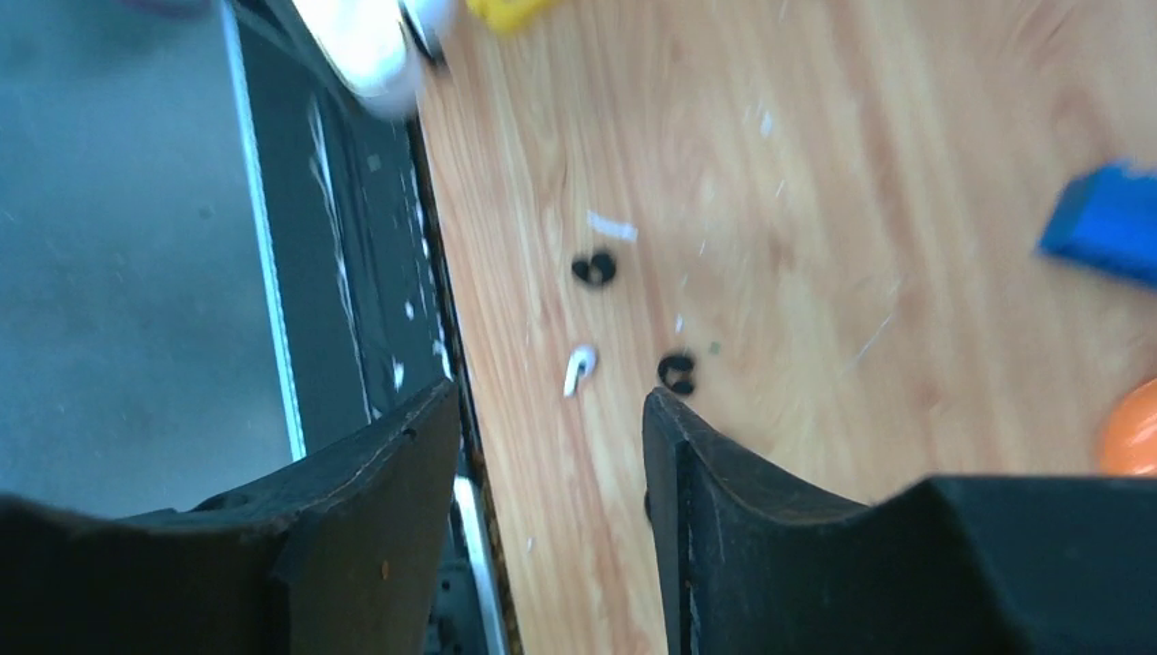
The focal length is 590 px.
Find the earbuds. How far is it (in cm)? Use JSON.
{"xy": [580, 369], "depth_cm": 35.8}
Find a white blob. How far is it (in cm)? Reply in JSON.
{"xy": [366, 48], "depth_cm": 14.7}
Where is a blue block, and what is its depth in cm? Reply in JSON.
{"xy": [1108, 219], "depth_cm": 26.8}
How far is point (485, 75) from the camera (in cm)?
38.1
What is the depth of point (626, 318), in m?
0.354
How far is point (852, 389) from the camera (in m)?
0.322
